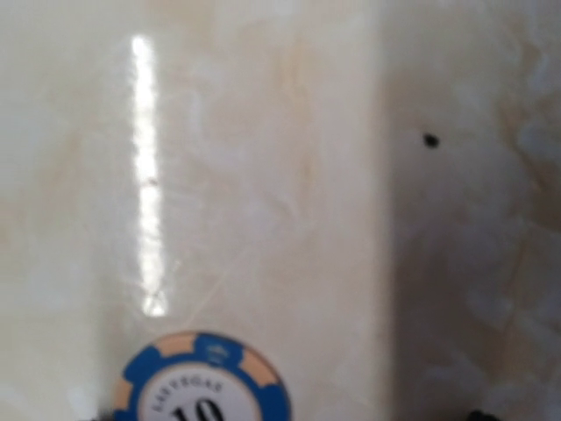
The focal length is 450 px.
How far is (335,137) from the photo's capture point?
91 millimetres

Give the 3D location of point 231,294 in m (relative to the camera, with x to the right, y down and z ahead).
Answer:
(-0.009, 0.018, 0.094)

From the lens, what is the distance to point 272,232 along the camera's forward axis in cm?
9.2

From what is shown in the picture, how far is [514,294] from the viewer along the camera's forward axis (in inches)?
3.61

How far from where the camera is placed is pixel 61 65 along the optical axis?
0.091 metres

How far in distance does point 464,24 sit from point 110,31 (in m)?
0.077

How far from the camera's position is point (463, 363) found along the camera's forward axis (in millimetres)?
93

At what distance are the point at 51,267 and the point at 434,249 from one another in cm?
8.5

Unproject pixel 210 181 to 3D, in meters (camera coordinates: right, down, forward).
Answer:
(-0.014, -0.006, 0.092)

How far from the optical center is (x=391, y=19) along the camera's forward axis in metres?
0.089

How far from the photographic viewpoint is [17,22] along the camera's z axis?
0.299 ft

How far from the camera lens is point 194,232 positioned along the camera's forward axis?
9.3 centimetres

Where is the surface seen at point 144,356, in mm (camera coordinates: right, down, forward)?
(-29, 32, 93)

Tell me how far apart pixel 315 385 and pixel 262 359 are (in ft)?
0.043

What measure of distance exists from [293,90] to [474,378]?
75 millimetres

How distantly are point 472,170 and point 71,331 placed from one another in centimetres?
9.6

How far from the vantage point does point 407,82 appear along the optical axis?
9.0 cm

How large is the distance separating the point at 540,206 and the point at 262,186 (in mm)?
61
